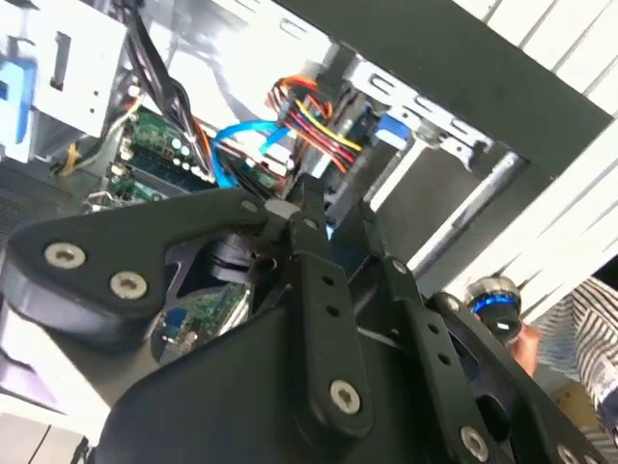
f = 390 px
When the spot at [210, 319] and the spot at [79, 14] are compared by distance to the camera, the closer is the spot at [79, 14].
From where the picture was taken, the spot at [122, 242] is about 7.5 centimetres away.
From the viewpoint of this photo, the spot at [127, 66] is 25.9 centimetres away.
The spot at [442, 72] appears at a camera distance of 16.8 centimetres.
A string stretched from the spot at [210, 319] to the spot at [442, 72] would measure 41.3 centimetres.
